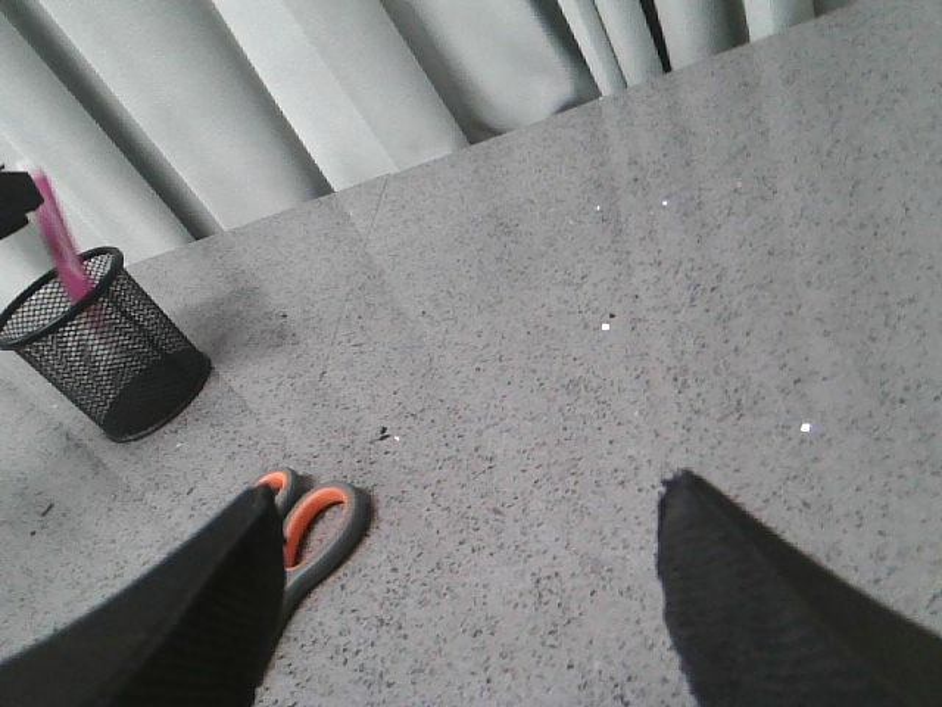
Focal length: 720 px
If the hand sits mid-frame, which side of it, right or left, has more room to spare because of the bin at (x=103, y=355)? -> right
Which half of the frame is the better place to drop a tool that must not touch the part of the bin at (x=103, y=355), right or left? -> right
Scanning the camera image from right to left, does the pen at (x=66, y=258) show up earlier than the gripper? -> no
